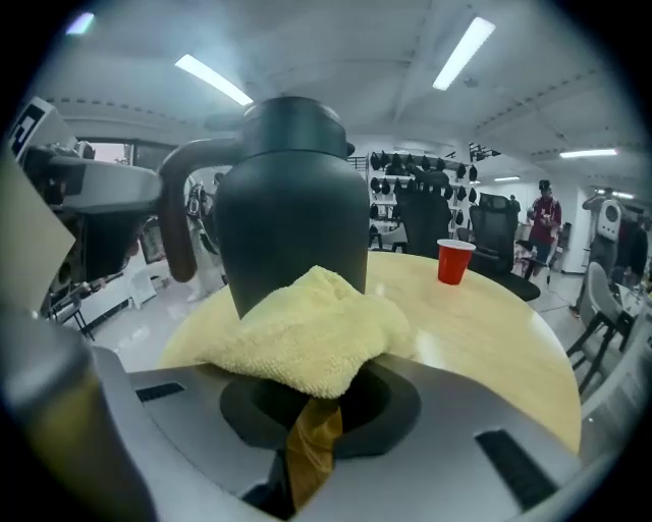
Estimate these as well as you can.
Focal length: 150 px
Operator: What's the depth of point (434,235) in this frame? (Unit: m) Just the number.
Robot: 0.92
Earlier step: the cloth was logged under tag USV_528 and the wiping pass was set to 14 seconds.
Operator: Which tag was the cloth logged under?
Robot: The cloth was logged under tag USV_528.
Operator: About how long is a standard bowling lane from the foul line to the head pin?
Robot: About 18 metres (60 feet)
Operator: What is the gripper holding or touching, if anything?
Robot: A pale yellow cloth
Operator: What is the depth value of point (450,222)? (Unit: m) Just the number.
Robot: 2.34
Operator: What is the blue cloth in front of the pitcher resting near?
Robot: The cloth is pale yellow, not blue, and it is by the gripper.
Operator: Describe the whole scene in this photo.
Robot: A round, light wood-coloured table holds a large dark pitcher with a handle, and a pale yellow cloth is bunched up in front of it near the gripper. Around it is a bright indoor room with long ceiling lights, office chairs, shelves of dark items and a few people in the background. Robotic equipment is visible at the left.
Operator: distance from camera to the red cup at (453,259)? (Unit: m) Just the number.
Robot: 0.22
